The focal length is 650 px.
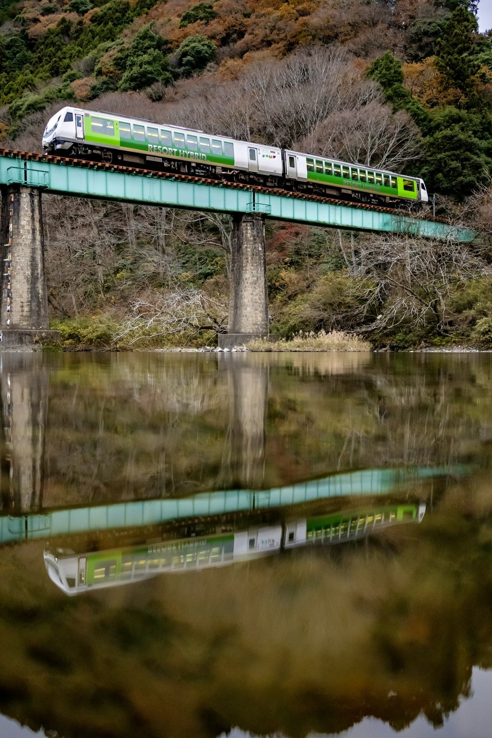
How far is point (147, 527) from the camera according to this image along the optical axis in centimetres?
269

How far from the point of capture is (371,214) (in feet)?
114

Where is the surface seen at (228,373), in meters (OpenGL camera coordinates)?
(-0.35, -0.09, -12.72)

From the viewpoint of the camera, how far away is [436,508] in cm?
297

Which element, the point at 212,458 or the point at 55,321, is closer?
the point at 212,458

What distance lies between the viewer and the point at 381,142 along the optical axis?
136 ft

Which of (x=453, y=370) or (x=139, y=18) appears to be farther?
(x=139, y=18)

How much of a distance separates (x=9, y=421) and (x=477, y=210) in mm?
34360

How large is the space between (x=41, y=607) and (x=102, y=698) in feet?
1.71

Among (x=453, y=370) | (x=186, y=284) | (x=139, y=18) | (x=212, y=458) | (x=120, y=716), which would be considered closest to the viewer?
(x=120, y=716)

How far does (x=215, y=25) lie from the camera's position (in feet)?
185

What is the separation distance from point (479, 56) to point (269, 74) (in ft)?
59.5

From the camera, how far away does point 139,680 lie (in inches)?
58.7

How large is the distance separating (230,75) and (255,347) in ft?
103

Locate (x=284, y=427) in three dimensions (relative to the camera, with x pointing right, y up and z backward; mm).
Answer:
(328, -495, -5495)

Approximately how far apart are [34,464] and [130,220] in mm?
41878

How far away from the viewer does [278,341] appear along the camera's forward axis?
28024 millimetres

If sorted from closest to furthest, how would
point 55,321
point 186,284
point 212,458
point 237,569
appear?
point 237,569
point 212,458
point 55,321
point 186,284

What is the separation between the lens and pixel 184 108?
4462 cm

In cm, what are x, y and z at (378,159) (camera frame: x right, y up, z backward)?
(904, 1425, -4376)

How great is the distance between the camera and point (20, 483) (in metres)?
3.52

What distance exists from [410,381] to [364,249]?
70.6 ft

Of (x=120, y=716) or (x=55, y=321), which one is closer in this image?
(x=120, y=716)
